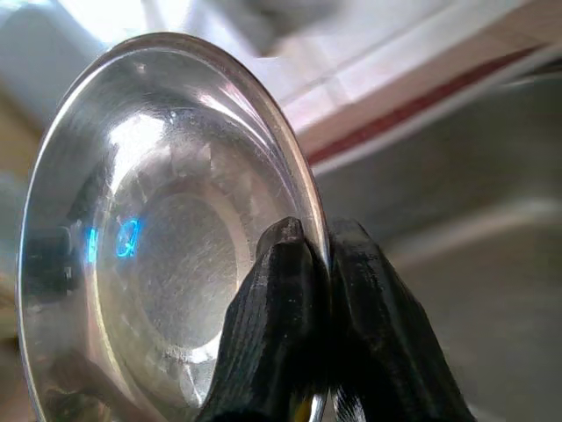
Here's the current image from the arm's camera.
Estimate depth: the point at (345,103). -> About 15.0 in.
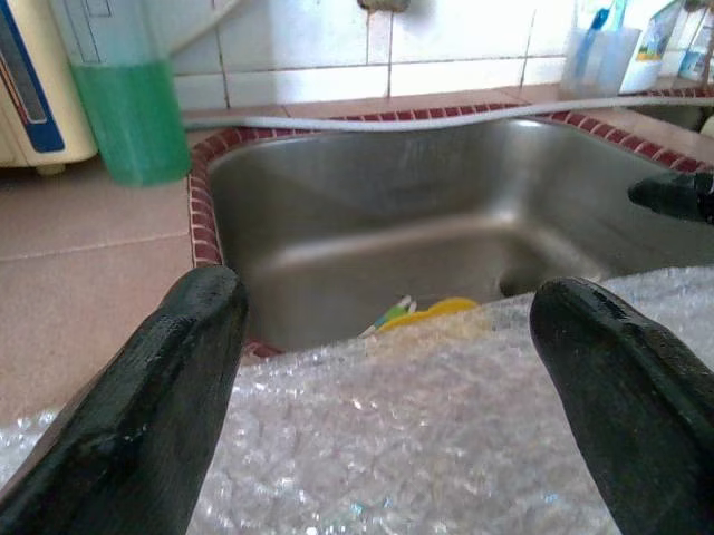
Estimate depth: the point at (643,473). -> About 2.7 in.
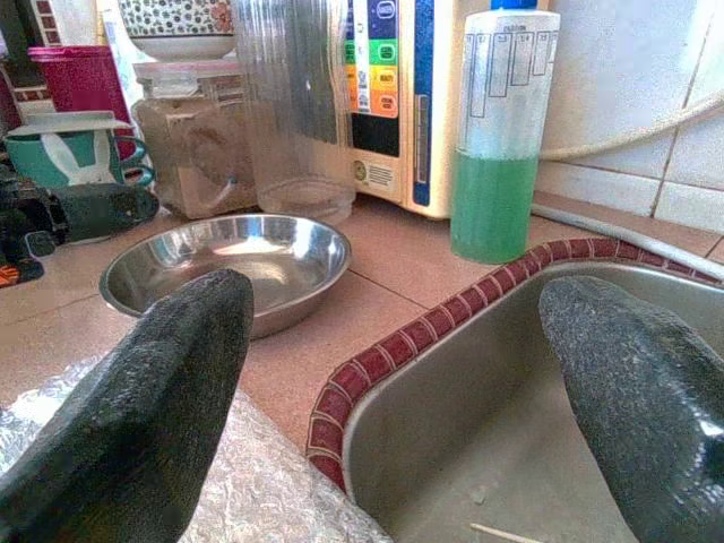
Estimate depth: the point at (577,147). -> About 17.7 in.
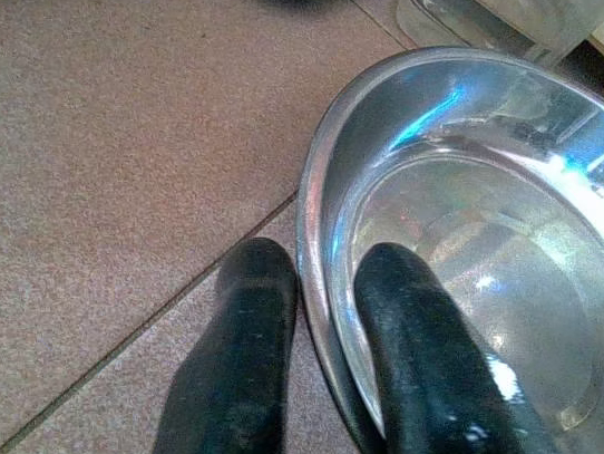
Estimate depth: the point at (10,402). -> About 3.6 in.
